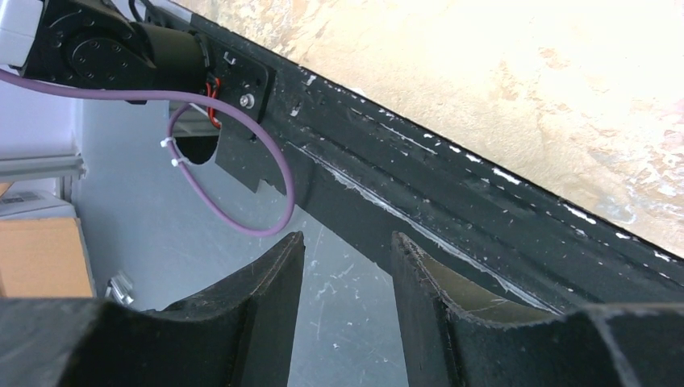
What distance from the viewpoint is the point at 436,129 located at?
0.788 ft

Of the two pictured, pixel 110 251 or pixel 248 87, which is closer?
pixel 248 87

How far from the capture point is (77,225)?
52.6 centimetres

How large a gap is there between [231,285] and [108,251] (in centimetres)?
60.2

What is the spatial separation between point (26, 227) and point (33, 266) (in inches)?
2.23

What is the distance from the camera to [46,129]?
0.521 m

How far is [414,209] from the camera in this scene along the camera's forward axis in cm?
25.7

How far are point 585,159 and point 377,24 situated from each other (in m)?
0.161

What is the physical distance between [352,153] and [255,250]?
0.517 ft

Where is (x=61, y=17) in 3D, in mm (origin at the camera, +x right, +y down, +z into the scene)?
(-182, -115, 219)

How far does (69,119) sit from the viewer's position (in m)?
0.537

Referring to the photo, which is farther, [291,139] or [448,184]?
[291,139]

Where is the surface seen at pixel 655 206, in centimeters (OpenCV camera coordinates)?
(16.3, 0.4, 18.4)

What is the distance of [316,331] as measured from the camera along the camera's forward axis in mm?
334

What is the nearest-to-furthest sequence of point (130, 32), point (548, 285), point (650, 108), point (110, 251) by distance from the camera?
point (650, 108) < point (548, 285) < point (130, 32) < point (110, 251)

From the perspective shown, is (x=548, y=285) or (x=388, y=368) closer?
(x=548, y=285)

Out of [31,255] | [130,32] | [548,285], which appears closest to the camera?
[548,285]

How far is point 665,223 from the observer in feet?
0.599

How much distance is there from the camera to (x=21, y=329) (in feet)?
0.108

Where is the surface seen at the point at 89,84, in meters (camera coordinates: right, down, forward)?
(-0.189, -0.083, 0.252)

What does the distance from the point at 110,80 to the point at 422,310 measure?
28.4 centimetres

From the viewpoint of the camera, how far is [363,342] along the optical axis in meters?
0.304

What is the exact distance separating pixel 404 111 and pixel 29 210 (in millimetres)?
632
